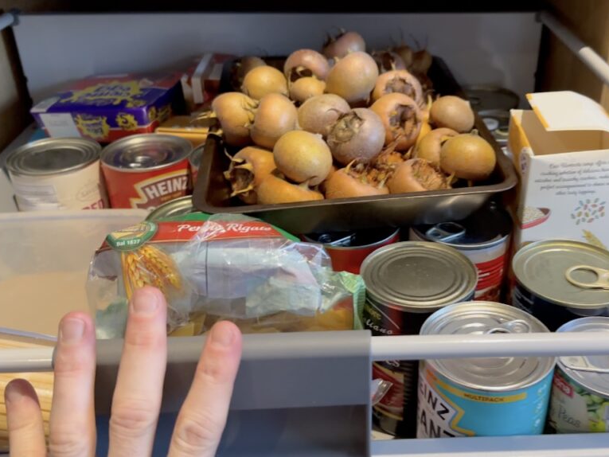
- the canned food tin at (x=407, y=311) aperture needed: 67 mm.
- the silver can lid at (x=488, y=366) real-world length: 78 mm.
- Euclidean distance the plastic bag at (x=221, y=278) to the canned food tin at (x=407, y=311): 114 mm.
